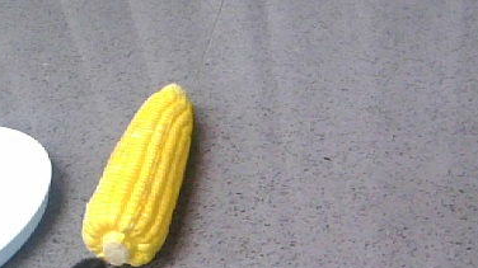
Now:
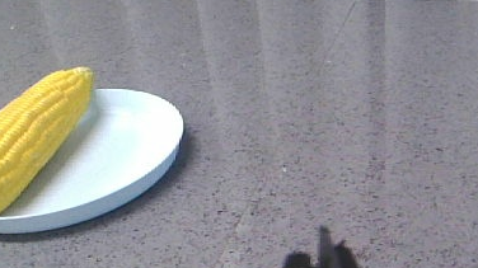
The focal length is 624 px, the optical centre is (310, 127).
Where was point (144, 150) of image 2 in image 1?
[11, 198]
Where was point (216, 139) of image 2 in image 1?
[93, 171]
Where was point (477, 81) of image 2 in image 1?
[360, 71]
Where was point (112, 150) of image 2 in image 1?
out of view
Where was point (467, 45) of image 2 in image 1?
[347, 26]
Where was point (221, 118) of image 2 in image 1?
[96, 144]
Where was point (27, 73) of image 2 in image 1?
out of view
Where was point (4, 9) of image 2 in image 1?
out of view
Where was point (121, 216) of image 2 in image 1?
out of view
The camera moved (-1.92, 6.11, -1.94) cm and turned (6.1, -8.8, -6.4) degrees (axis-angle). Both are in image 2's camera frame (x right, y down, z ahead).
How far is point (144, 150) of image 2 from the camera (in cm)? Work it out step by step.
In image 1: (11, 198)
Lens distortion: small
Without the rotation = (11, 198) rotated by (-6.1, 8.8, 6.4) degrees = (109, 233)
Parallax in y = 233 - 150 = 83 px
Pixels from centre = 233 - 127 = 106 px
Depth = (focal length · move down - pixels from centre · move ahead) / parallax = (624 · 6.11 - 106 · (-1.94)) / 83 = (3812.64 - (-205.64)) / 83 = 4018.28 / 83 = 48.4 cm
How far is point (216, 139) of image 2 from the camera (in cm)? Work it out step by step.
In image 1: (93, 171)
Lens distortion: small
Without the rotation = (93, 171) rotated by (-6.1, 8.8, 6.4) degrees = (187, 217)
Parallax in y = 217 - 139 = 78 px
Pixels from centre = 217 - 127 = 90 px
Depth = (focal length · move down - pixels from centre · move ahead) / parallax = (624 · 6.11 - 90 · (-1.94)) / 78 = (3812.64 - (-174.6)) / 78 = 3987.24 / 78 = 51.1 cm
